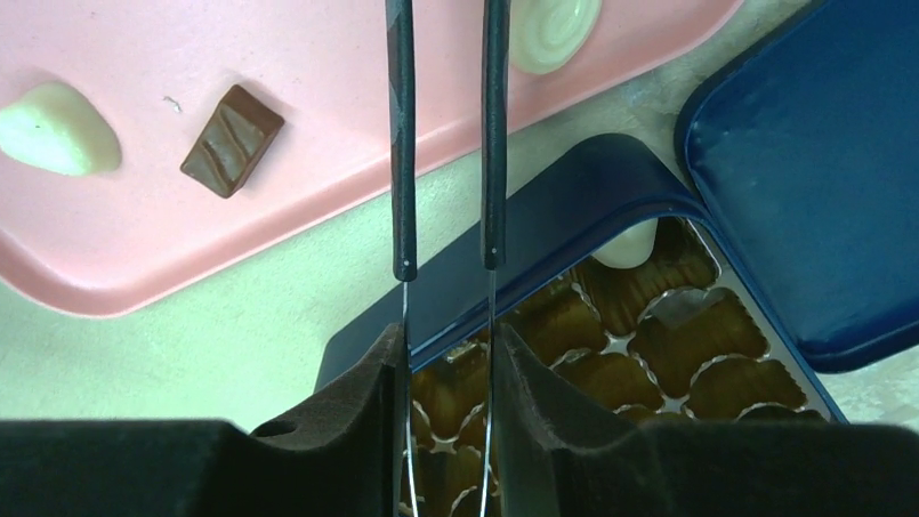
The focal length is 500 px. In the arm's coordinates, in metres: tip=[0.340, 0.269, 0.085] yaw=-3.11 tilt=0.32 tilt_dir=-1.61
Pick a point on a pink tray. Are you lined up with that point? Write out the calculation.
Pink tray: pixel (98, 242)
Spot straight below the gripper: (448, 224)
Offset right in the picture ≈ -0.148 m
Offset up in the picture ≈ -0.004 m
Picture right, in the arm's axes = (cos(yaw), sin(yaw)) = (cos(-3.11), sin(-3.11)) = (-1.000, -0.032)
Picture up, in the arm's axes = (-sin(yaw), cos(yaw)) = (0.032, -1.000)
Move = offset right · picture right + offset up · picture up = -0.148 · (-1.000, -0.032) + (-0.004) · (0.032, -1.000) = (0.148, 0.009) m
Goal = tip + move = (0.340, 0.269) + (0.148, 0.009) = (0.488, 0.278) m
Length of the move = √(0.148² + 0.009²) = 0.148 m
Lined up (within 0.02 m)? 0.148 ≥ 0.02, so no
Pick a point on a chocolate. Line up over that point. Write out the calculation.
Chocolate: pixel (242, 126)
Spot straight below the gripper: (448, 224)
Offset right in the picture ≈ -0.070 m
Offset up in the picture ≈ 0.048 m
Picture right, in the arm's axes = (cos(yaw), sin(yaw)) = (cos(-3.11), sin(-3.11)) = (-1.000, -0.032)
Picture up, in the arm's axes = (-sin(yaw), cos(yaw)) = (0.032, -1.000)
Move = offset right · picture right + offset up · picture up = -0.070 · (-1.000, -0.032) + 0.048 · (0.032, -1.000) = (0.072, -0.046) m
Goal = tip + move = (0.340, 0.269) + (0.072, -0.046) = (0.412, 0.223) m
Length of the move = √(0.072² + (-0.046)²) = 0.085 m
Lined up before moving (within 0.02 m)? 0.085 ≥ 0.02, so no
